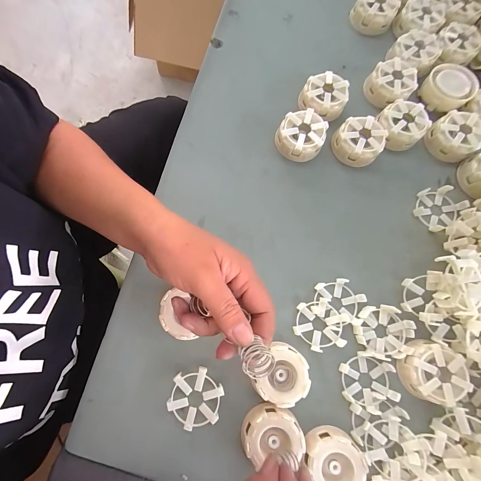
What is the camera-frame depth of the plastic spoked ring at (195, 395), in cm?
27.1
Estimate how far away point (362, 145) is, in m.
0.318
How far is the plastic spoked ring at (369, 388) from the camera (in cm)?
27.1
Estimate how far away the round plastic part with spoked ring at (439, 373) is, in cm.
26.6
